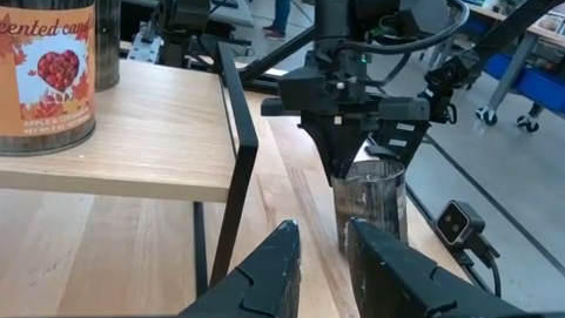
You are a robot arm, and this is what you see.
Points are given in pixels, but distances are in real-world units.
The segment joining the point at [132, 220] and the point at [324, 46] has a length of 263 mm.
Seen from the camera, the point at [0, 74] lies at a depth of 181 mm.
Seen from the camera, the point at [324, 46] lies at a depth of 381 mm.
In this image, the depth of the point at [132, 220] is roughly 389 mm.
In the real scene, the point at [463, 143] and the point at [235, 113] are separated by 3053 mm, point to point.
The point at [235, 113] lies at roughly 243 mm from the camera.
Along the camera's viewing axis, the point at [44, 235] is 344 mm out.
